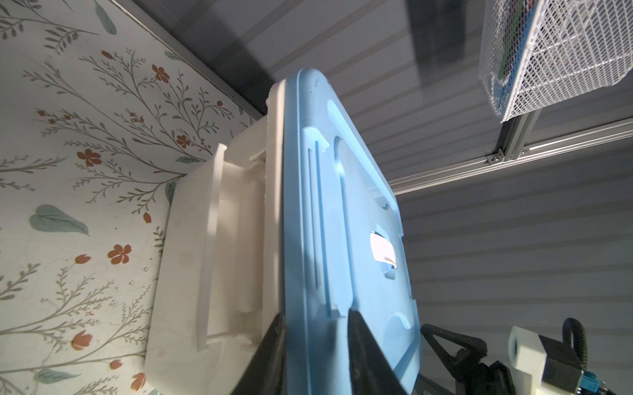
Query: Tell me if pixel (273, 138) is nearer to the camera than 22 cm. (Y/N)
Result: Y
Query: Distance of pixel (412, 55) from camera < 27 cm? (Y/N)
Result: N
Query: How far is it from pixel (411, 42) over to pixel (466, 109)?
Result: 21.6 cm
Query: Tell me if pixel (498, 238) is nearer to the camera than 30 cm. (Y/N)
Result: N
